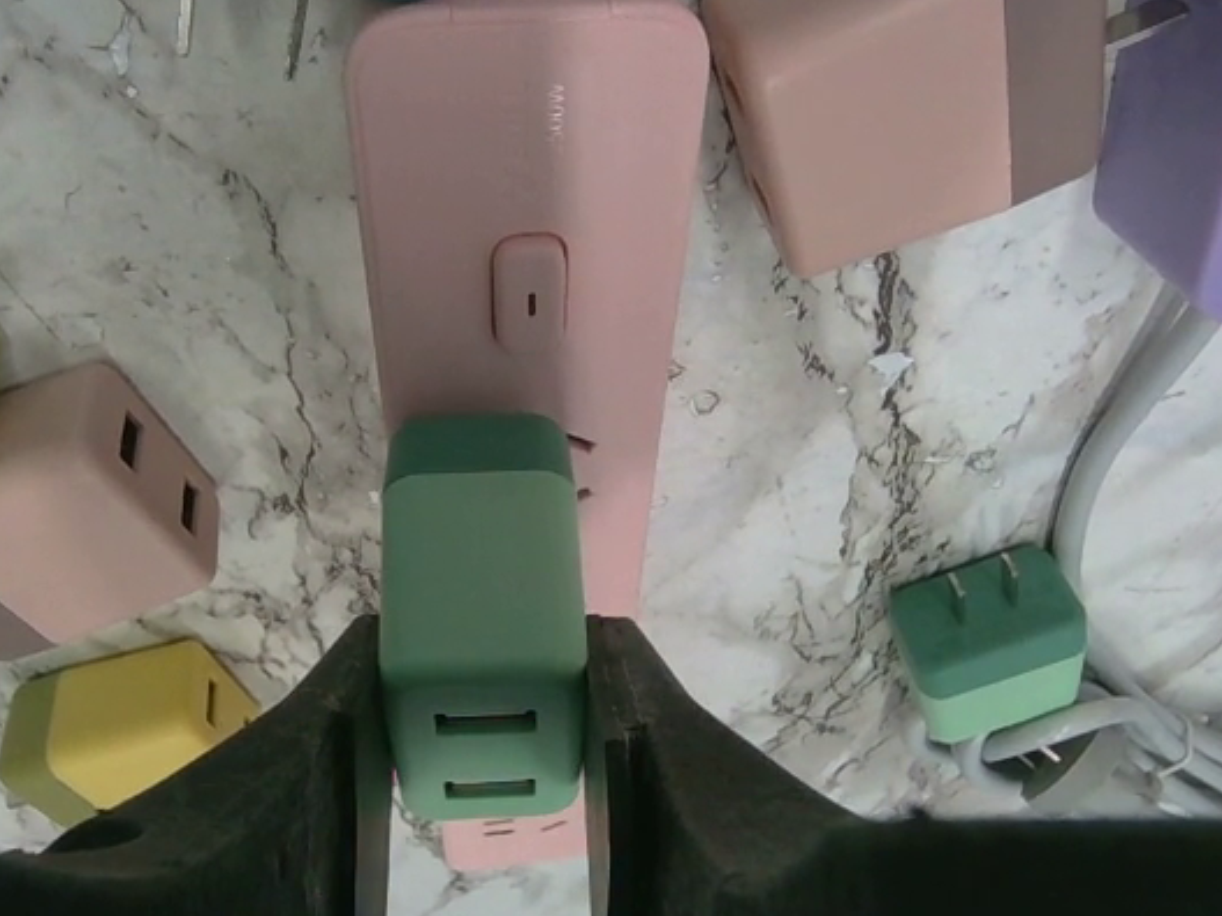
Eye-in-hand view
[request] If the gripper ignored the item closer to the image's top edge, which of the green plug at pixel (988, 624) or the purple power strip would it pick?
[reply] the green plug
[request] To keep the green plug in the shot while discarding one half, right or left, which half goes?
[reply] left
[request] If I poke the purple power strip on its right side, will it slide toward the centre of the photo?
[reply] yes
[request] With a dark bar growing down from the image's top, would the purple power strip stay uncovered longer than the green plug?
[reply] no
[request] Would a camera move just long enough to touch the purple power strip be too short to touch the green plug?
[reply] yes
